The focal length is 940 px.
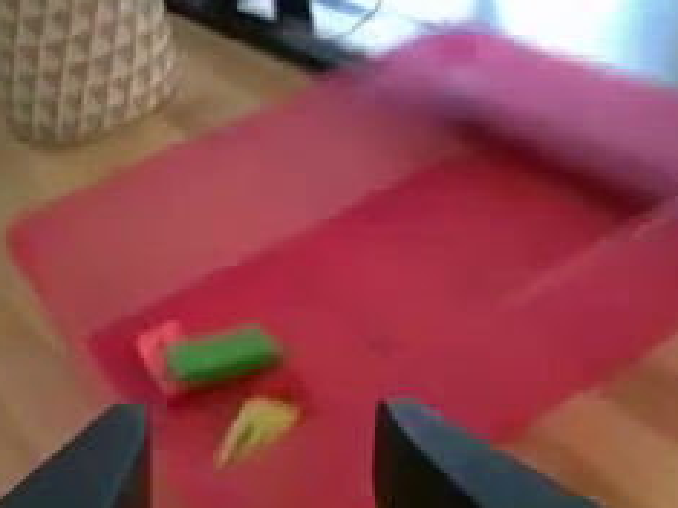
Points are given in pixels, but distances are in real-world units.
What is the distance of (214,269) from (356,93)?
0.370ft

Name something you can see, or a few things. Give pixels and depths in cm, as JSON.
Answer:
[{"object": "erasers", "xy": [212, 359], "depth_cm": 38.3}]

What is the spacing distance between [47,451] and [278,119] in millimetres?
190

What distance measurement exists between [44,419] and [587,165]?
273 millimetres

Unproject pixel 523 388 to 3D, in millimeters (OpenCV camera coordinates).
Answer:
(62, 47, 339)

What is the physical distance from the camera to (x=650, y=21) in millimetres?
2618

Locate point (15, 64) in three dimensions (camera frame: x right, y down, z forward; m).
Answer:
(-0.206, -0.121, 0.576)

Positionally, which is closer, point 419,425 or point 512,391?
point 419,425

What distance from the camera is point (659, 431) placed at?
0.34 meters

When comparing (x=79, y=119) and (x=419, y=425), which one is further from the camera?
(x=79, y=119)

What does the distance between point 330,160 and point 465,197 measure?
69 millimetres

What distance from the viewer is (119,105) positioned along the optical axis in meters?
0.61

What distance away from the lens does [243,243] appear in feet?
1.53

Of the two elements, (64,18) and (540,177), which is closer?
(540,177)

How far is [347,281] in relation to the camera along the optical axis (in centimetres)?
43.7

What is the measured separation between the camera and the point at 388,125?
0.50 meters

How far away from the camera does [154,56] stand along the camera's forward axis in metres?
0.61

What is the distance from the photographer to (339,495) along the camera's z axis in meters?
0.31
